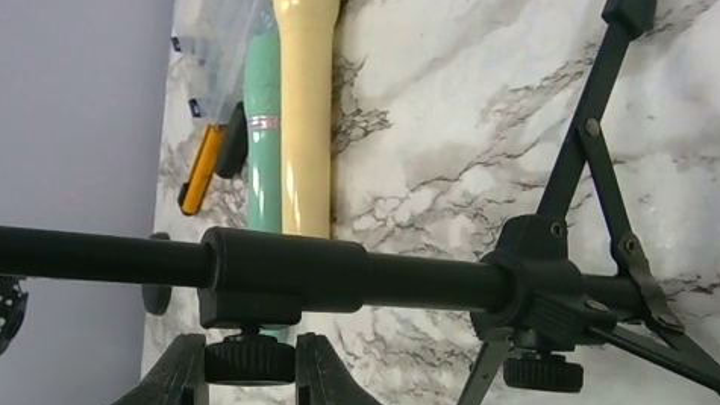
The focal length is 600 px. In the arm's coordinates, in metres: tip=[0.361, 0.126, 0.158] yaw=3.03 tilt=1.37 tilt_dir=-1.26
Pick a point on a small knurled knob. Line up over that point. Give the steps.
Small knurled knob: pixel (250, 357)
Where the gripper would land: (514, 355)
Offset right in the picture ≈ 0.012 m, after correcting for the viewing angle (in raw pixels, the point is left of the landing spot)
Offset up in the picture ≈ -0.004 m
Picture right, in the arm's axes = (cos(yaw), sin(yaw)) = (cos(3.03), sin(3.03)) = (-0.994, 0.111)
Picture up, in the arm's axes = (-sin(yaw), cos(yaw)) = (-0.111, -0.994)
Move = offset right × picture right + offset up × picture up = 0.012 × (-0.994, 0.111) + (-0.004) × (-0.111, -0.994) = (-0.011, 0.005) m
Goal = tip + move = (0.361, 0.126) + (-0.011, 0.005) = (0.350, 0.131) m
Distance to move = √((-0.011)² + 0.005²) = 0.012 m
Lined up before moving (within 0.02 m)? 0.012 < 0.02, so yes
